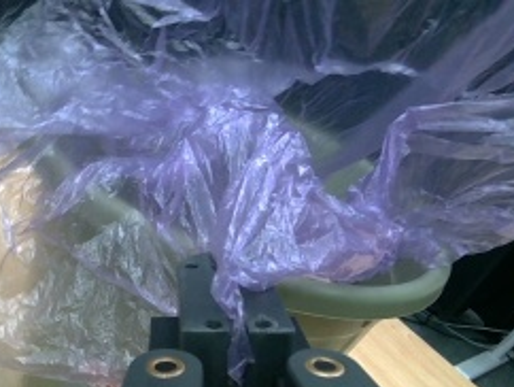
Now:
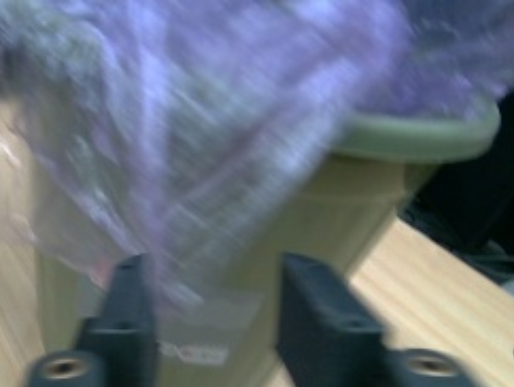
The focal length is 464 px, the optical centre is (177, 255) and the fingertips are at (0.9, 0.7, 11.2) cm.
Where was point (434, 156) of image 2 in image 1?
[387, 313]
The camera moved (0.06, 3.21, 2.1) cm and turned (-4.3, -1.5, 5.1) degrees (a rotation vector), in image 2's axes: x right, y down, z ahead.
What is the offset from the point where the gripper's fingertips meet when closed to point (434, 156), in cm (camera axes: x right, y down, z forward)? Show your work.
Match in image 1: (387, 313)
Lens distortion: small
Without the rotation = (387, 313) rotated by (4.3, 1.5, -5.1) degrees = (404, 259)
Disparity in y = 259 − 156 = 103 px
Pixels from centre = 259 − 255 = 4 px
Depth = (focal length × move down − pixels from centre × move ahead) ÷ disparity = (464 × 3.21 − 4 × 2.1) ÷ 103 = (1489.44 − 8.4) ÷ 103 = 1481.04 ÷ 103 = 14.4 cm
Right of the camera = (x − centre x) × depth ÷ focal length = (434 − 177) × 14.4 ÷ 464 = 8.0 cm
Down from the camera = (y − centre y) × depth ÷ focal length = (156 − 255) × 14.4 ÷ 464 = -3.1 cm
Offset = (right, down, depth) − fingertips = (8.0, -3.1, 14.4) − (0.9, 0.7, 11.2) = (7.1, -3.8, 3.2) cm
Would the fingertips close on that exact spot? no
